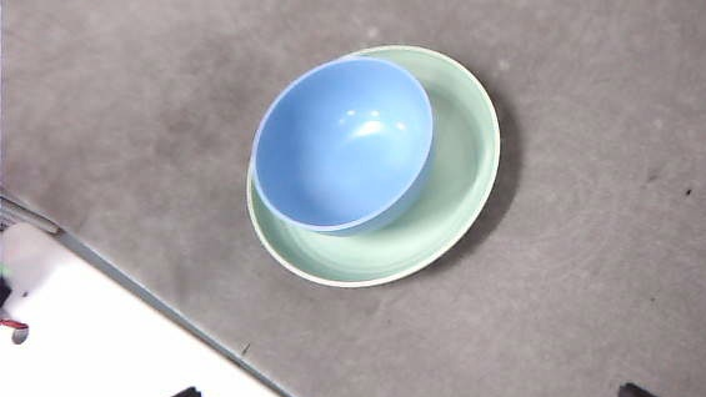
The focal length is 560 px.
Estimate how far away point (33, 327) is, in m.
0.48
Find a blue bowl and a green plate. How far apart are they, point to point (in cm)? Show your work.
Blue bowl: pixel (340, 164), depth ≈ 43.9 cm
Green plate: pixel (372, 257), depth ≈ 41.4 cm
Offset across the image ≈ 7.8 cm
Depth offset = 43.9 - 41.4 = 2.5 cm
Total distance = sqrt(offset across the image^2 + depth offset^2) = sqrt(7.8^2 + 2.5^2) = 8.2 cm
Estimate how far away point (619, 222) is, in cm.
37.2
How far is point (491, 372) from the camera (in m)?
0.36
